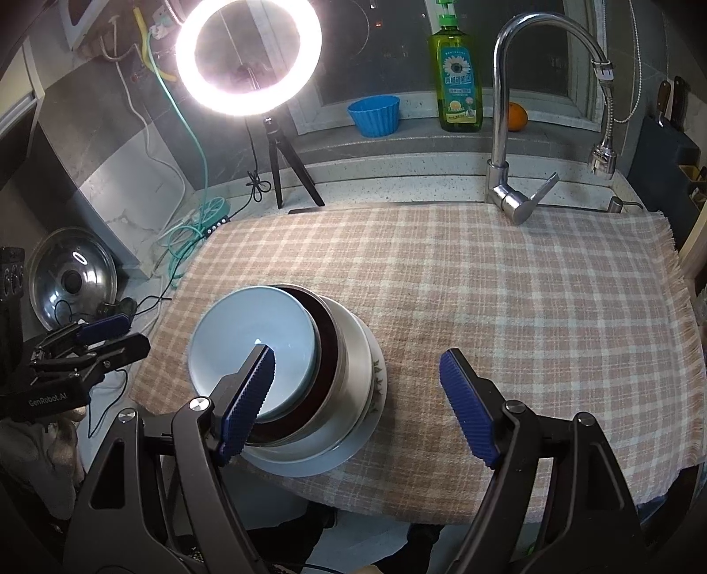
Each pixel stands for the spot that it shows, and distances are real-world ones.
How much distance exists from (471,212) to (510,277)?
133 mm

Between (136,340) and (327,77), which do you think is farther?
(327,77)

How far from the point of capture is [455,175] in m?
0.51

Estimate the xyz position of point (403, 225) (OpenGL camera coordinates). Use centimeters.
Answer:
(7.6, 8.3, -40.8)

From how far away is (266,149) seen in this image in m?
0.57

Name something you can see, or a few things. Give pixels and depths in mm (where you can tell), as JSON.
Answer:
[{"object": "faucet", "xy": [504, 133], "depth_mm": 294}, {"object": "blue bowl", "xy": [252, 331], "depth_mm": 210}, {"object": "pot lid", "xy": [73, 278]}, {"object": "soap bottle", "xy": [458, 75], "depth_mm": 361}]

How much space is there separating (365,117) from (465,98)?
0.661ft

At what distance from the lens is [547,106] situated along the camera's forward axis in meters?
0.42

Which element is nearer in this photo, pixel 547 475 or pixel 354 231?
pixel 547 475

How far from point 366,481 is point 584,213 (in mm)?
504

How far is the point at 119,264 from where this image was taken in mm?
593

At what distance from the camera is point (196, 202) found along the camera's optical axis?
72.8 centimetres

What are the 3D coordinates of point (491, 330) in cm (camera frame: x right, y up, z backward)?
(15.4, -5.7, -27.4)

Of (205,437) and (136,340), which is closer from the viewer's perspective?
(205,437)

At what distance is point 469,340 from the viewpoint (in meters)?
0.28

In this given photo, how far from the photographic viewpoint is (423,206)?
1.412ft

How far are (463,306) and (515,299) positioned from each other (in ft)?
0.23

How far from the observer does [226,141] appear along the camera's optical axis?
561 millimetres
